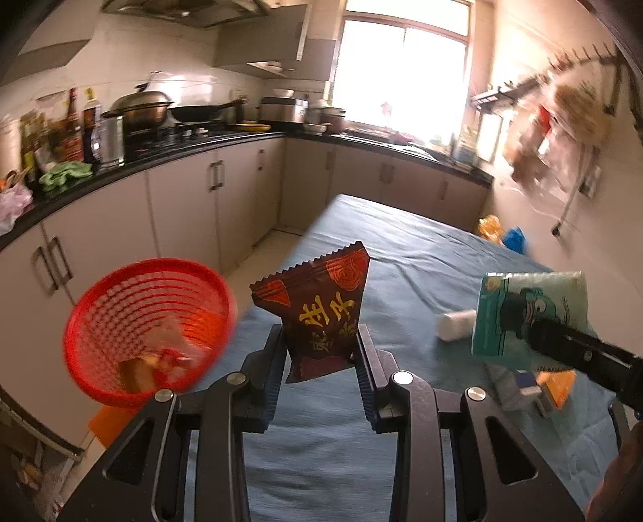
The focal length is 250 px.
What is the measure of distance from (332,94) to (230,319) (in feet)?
7.281

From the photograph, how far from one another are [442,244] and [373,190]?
1200 millimetres

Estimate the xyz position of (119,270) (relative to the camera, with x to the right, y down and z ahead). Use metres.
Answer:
(-0.261, 0.004, 0.243)

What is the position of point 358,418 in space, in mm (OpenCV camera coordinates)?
(29, 117, 163)

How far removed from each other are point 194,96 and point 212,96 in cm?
19.3

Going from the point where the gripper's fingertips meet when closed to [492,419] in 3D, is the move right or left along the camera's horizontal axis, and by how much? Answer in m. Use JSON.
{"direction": "right", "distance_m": 0.054}

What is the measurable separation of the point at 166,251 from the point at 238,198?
0.531m

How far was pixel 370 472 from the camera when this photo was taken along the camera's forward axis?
0.412ft

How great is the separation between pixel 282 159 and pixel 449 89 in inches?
60.24

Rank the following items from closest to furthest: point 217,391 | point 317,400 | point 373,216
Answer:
1. point 217,391
2. point 317,400
3. point 373,216

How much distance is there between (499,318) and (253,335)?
195 millimetres

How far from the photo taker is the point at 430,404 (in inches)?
2.48

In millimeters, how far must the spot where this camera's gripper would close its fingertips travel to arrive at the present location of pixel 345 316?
35

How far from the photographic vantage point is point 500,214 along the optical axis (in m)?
1.117

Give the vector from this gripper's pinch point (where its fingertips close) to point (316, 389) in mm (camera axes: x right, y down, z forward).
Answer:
(-3, 63, 49)

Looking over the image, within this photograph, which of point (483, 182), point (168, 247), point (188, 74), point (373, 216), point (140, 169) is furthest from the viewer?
point (483, 182)

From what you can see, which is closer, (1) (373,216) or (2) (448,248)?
(2) (448,248)

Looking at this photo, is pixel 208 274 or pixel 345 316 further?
pixel 208 274

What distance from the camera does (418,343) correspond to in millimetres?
237

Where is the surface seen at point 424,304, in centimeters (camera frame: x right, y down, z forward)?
(13.3, 4.9, 29.2)

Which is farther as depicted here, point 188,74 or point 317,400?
point 188,74

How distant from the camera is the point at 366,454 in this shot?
13.8 cm

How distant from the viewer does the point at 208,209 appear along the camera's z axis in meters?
1.008

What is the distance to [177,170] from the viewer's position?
2.418 ft

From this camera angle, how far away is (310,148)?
5.036 feet

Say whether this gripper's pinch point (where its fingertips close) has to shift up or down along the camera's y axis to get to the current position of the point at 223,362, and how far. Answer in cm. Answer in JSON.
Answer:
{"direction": "down", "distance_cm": 4.5}

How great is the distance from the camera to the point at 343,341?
0.102m
